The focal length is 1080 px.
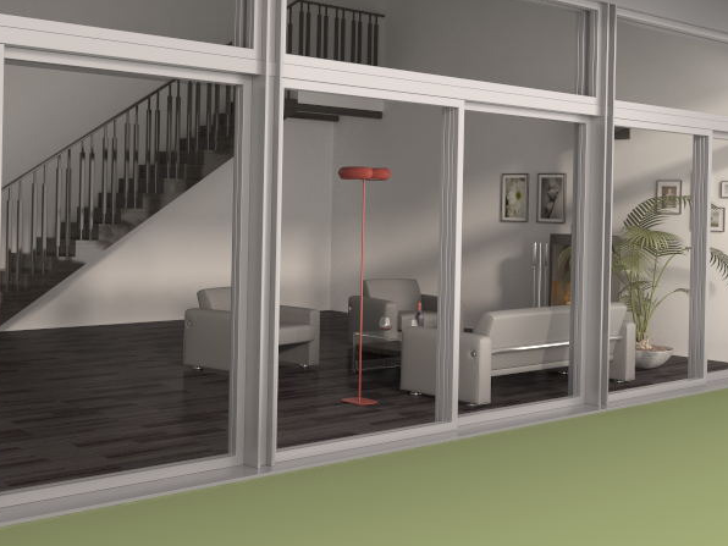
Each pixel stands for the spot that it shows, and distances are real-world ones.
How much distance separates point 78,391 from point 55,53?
12.7ft

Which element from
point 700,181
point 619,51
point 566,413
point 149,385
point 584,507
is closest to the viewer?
point 584,507

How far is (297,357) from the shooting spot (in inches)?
394

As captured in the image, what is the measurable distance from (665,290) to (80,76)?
7.06m

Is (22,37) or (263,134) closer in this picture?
(22,37)

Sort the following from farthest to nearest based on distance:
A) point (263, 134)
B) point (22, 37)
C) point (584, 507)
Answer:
point (263, 134), point (584, 507), point (22, 37)

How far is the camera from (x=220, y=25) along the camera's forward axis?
15.1m

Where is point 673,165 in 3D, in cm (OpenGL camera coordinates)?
(326, 114, -1145)

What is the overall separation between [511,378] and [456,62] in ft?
17.4

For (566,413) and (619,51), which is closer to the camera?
(566,413)

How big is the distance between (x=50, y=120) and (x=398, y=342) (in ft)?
17.0

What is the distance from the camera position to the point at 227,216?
46.5 feet

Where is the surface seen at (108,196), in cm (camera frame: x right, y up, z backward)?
(-302, 91, -1267)

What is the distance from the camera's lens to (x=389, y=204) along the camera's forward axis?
14.6 m

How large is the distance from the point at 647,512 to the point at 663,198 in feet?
18.3

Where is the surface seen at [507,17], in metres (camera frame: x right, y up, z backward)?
(1.74, 3.09, -12.99)

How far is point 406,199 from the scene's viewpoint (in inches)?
564

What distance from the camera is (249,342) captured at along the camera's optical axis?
6.12m

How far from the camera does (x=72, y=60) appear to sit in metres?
5.28

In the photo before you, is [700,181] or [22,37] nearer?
[22,37]

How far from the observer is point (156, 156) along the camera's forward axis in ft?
40.1

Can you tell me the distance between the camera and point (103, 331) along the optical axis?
12331 millimetres

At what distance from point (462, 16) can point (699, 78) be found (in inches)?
135
